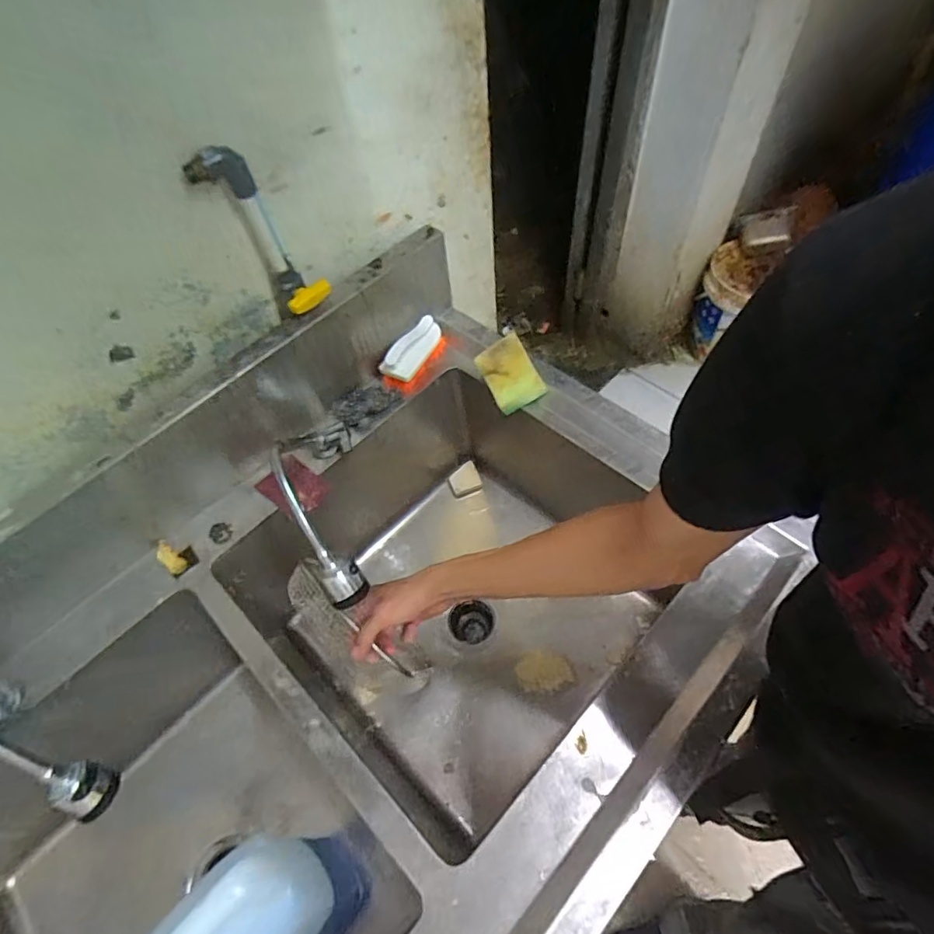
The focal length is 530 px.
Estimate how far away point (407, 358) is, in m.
0.87
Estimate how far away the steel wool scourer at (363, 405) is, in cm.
87.5
